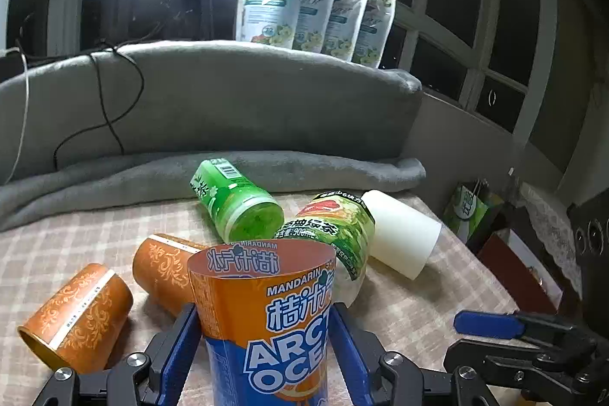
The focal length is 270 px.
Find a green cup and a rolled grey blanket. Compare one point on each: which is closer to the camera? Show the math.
Green cup: at (236, 203), depth ≈ 24.2 cm
Rolled grey blanket: at (183, 177), depth ≈ 31.7 cm
Compare the depths: 24.2 < 31.7
Closer to the camera: green cup
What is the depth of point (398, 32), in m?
0.93
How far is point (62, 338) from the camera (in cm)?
11.7
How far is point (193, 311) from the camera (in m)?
0.11
